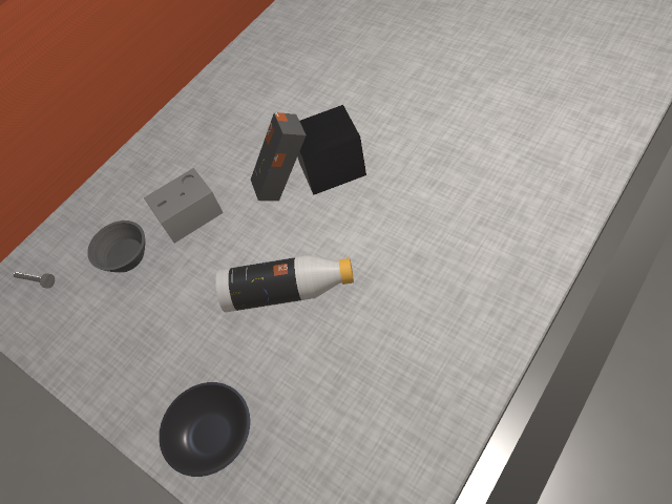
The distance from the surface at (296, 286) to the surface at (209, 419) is 0.18m.
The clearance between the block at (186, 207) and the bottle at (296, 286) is 0.10m.
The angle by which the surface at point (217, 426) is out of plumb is 90°.
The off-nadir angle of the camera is 34°.
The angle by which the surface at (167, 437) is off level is 59°.
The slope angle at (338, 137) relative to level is 1°.
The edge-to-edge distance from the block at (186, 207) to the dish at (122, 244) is 0.02m.
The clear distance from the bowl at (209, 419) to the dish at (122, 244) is 0.20m.
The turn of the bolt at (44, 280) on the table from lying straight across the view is 15°.
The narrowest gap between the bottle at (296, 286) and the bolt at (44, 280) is 0.24m.
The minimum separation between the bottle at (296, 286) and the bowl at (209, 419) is 0.09m.
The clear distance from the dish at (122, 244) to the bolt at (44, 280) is 0.06m.
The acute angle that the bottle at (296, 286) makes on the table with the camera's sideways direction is 6°.
